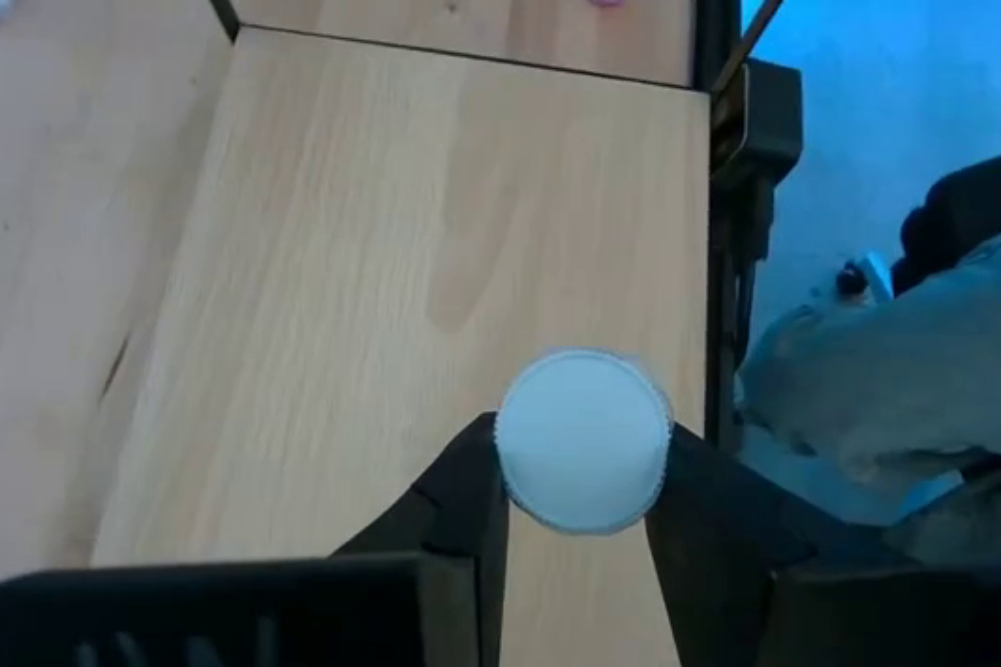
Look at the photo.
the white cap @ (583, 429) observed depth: 9.2 centimeters.
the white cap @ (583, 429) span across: 2.6 centimeters.
